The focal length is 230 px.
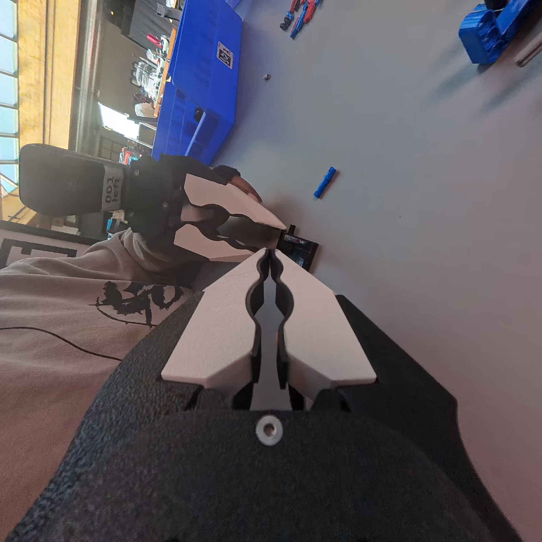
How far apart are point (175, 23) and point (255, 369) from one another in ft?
21.721

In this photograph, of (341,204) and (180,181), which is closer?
(341,204)

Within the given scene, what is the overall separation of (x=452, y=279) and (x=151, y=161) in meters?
0.246

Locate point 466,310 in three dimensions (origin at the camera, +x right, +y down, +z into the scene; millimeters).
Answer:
(81, 16, 94)

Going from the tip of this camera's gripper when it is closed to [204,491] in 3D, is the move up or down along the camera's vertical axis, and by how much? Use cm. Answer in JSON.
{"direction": "down", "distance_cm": 5.4}

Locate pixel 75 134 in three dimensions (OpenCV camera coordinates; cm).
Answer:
(-429.4, -300.4, 499.5)

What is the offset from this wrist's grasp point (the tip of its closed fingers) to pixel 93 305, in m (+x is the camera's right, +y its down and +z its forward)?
(-0.260, 0.065, 0.181)

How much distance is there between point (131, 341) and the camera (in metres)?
0.295

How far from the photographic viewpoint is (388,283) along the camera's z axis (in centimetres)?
12.3

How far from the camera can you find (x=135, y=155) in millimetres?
4825

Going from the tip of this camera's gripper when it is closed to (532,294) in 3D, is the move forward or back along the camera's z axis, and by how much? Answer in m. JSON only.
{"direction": "back", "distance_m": 0.073}

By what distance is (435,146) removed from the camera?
115 mm

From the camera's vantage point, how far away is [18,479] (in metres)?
0.179

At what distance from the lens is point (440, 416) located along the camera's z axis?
0.056 meters

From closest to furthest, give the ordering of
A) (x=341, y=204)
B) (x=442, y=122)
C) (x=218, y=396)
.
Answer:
1. (x=218, y=396)
2. (x=442, y=122)
3. (x=341, y=204)

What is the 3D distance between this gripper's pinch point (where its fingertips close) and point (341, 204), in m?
0.060

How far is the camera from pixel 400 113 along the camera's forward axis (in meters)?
0.134

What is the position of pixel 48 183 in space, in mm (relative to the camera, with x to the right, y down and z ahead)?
(-143, -56, 146)

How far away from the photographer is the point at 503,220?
0.089 metres

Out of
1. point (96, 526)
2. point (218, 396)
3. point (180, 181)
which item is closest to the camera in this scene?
point (96, 526)

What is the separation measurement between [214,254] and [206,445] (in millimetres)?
179

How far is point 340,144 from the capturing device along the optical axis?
0.172 m

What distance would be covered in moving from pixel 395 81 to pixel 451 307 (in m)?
0.140

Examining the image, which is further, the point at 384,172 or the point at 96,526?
the point at 384,172

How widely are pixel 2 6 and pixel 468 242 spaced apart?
7585mm

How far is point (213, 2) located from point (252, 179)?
0.386m

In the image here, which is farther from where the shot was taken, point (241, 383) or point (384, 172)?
point (384, 172)
